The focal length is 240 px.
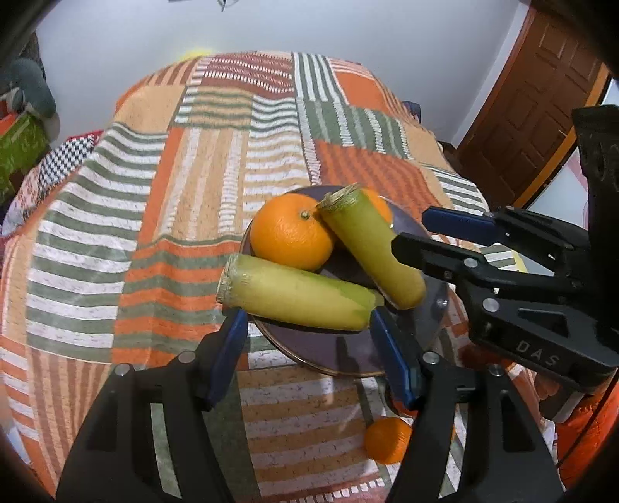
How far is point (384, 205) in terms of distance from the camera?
210 millimetres

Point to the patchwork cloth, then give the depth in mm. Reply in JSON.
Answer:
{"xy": [194, 193], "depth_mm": 227}

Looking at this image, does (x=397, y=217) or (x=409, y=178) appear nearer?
(x=397, y=217)

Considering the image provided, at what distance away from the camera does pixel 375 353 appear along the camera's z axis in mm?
165

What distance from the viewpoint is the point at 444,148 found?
1.83 meters

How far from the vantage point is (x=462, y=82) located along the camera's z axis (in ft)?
4.01

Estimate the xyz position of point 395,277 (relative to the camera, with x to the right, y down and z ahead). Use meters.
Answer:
(0.063, 0.021, 0.169)

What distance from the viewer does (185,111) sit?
0.28 meters

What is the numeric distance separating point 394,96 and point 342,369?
65.3 cm

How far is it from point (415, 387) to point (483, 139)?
222.0 cm

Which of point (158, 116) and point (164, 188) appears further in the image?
point (158, 116)

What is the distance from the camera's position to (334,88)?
0.42m

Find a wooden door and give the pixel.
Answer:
(534, 116)

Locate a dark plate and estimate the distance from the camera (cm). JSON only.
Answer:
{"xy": [341, 356], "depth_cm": 15.9}

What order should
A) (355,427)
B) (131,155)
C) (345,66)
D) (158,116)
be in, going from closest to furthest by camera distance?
(355,427)
(131,155)
(158,116)
(345,66)

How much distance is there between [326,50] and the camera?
92.8cm

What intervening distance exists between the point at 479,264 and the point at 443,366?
49mm

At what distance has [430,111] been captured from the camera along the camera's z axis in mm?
1459

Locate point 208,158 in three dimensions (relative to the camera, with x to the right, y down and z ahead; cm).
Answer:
(-12.6, -11.2, 25.9)

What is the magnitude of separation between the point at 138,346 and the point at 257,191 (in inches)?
7.39
